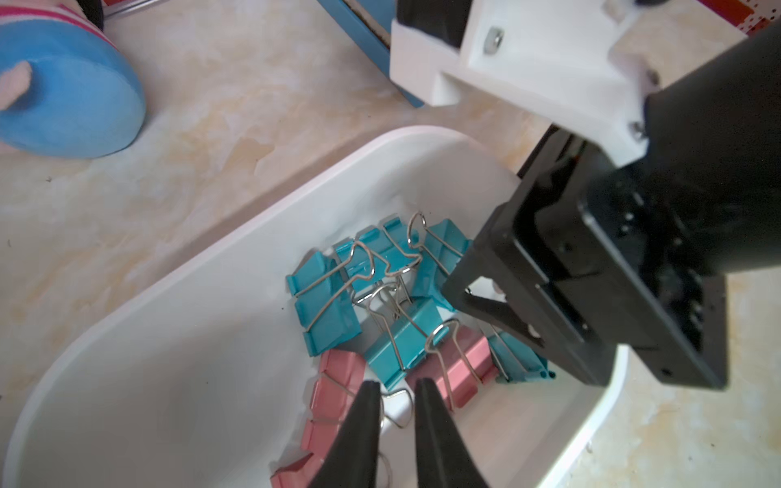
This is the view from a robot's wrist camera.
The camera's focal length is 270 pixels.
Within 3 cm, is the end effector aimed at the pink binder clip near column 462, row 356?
no
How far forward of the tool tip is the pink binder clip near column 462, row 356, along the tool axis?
4.8 cm
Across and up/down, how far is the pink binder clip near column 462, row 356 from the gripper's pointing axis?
right by 3.8 cm, down by 3.6 cm
